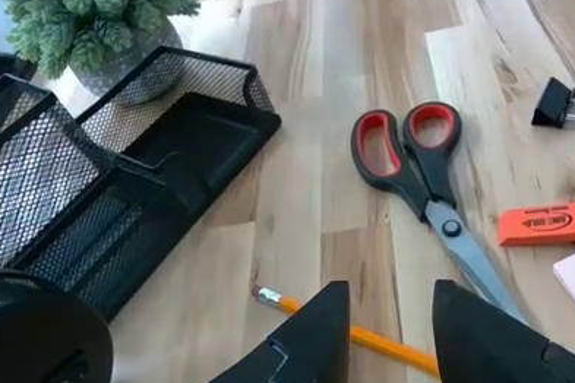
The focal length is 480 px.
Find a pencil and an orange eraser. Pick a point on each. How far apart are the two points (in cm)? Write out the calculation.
Pencil: at (404, 353), depth ≈ 23.3 cm
Orange eraser: at (561, 224), depth ≈ 24.7 cm
Offset in the image plane ≈ 10.5 cm
Depth offset = 24.7 - 23.3 = 1.4 cm
Straight-line distance = √(offset in the image plane² + depth offset²) = √(10.5² + 1.4²) = 10.6 cm
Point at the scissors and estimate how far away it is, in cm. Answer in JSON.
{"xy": [423, 189], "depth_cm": 28.4}
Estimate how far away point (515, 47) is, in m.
0.359
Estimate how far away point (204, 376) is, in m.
0.254
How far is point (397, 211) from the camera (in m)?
0.292
